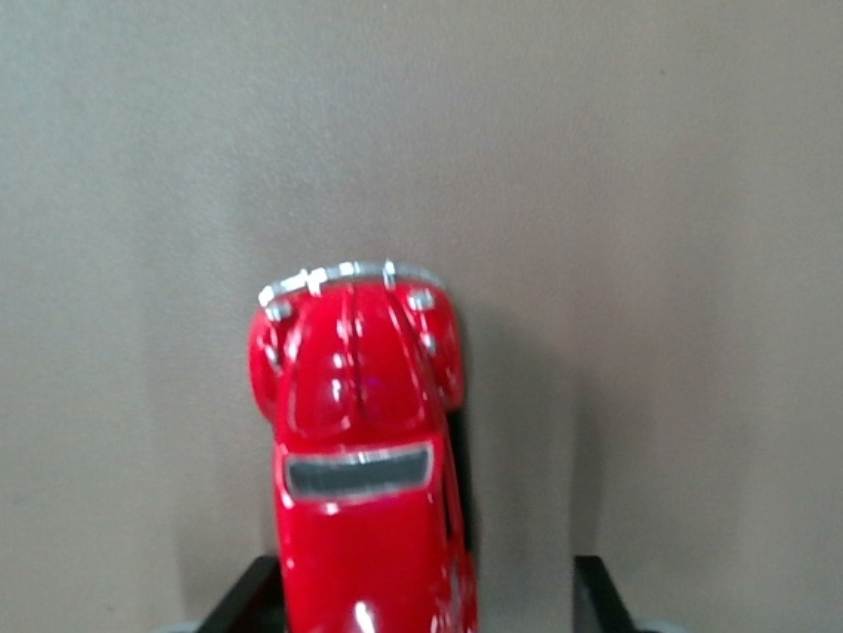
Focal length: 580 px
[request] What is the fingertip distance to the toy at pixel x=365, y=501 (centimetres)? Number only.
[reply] 5.8
